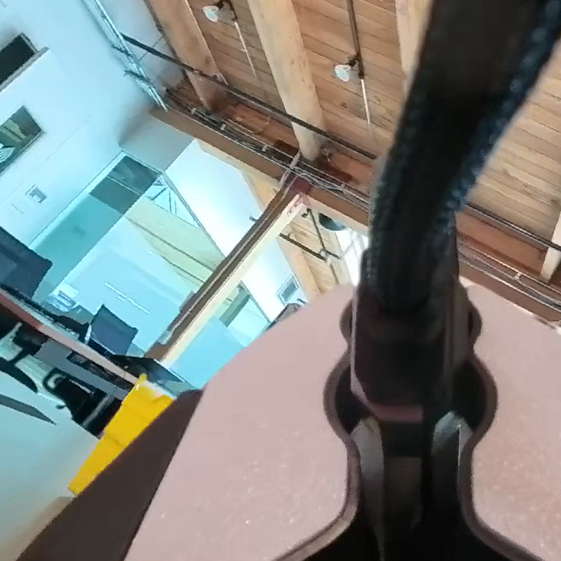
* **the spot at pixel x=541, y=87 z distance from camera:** 128.6 in.
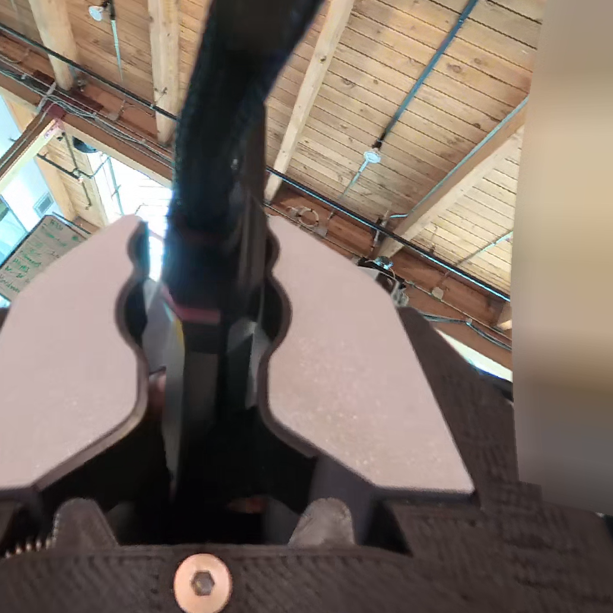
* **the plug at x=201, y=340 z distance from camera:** 3.8 in.
